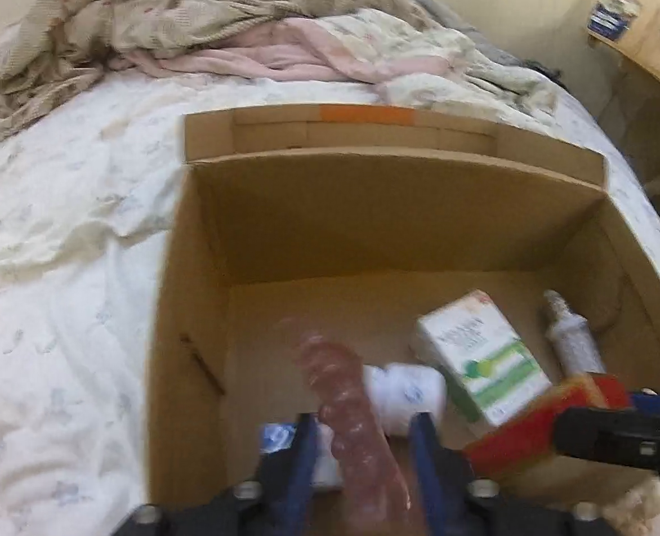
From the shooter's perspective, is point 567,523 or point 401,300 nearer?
point 567,523

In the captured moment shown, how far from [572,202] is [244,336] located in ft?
0.845

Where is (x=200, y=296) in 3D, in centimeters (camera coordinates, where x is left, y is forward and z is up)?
(6.8, 17.4, -1.3)

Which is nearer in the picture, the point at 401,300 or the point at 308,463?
the point at 308,463

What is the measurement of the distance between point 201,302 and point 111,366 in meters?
0.095

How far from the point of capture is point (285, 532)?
5.9 centimetres

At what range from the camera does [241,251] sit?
0.224 metres

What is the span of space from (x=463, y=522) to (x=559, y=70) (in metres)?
1.151

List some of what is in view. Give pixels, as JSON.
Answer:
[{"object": "bed", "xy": [26, 274]}, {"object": "blurred pink bumpy stick", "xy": [349, 403]}]

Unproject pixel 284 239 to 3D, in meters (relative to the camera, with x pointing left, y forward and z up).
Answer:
(0.029, 0.222, 0.019)

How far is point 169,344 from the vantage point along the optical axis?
0.399ft

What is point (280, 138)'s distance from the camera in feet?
1.115

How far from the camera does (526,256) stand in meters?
0.259

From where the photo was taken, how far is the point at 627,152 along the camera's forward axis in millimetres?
831

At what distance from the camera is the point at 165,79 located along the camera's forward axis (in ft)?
1.643

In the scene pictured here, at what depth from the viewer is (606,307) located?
8.05 inches

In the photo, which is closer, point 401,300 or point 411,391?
point 411,391

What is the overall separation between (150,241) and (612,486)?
35.7 cm
